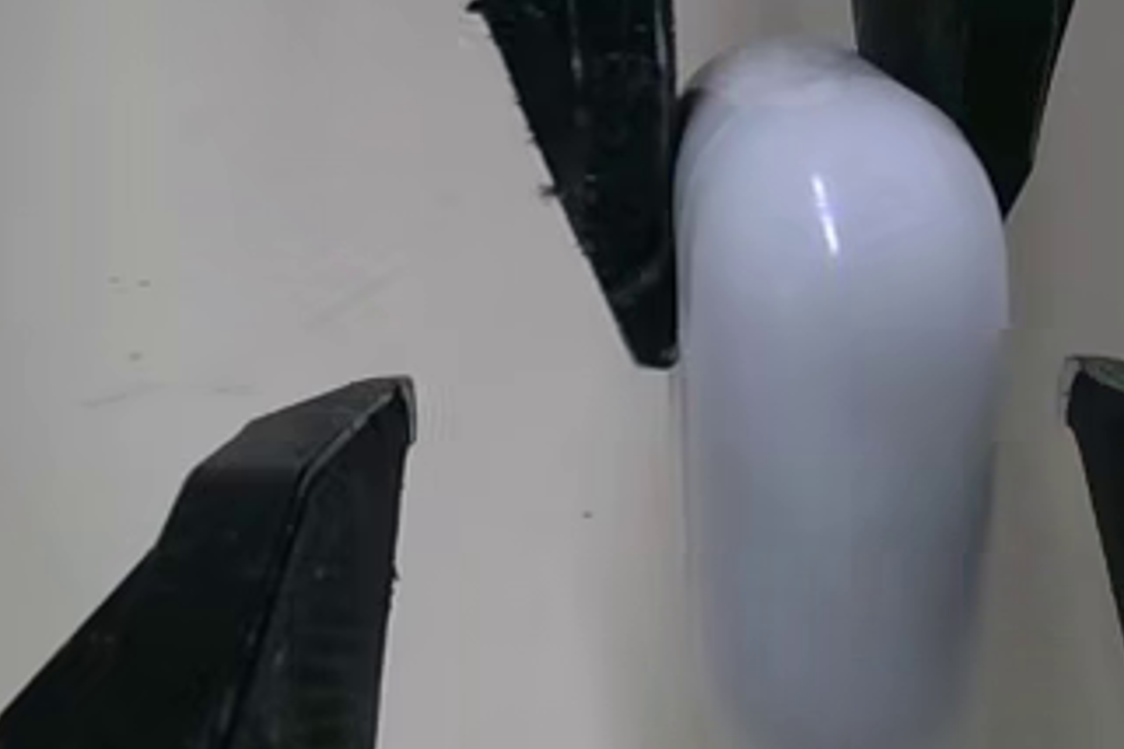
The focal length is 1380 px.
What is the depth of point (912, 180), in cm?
8.6
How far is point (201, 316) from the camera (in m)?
0.20
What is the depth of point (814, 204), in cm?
8.5
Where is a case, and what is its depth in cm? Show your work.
Position in the image: (842, 453)
Edges: (681, 416), (999, 416)
Size in pixels = 999 - 681 = 318 px
Real size ≈ 2.1 cm
Distance = focal length * real size / size in pixels = 1380 * 2.1 / 318 = 9.1 cm
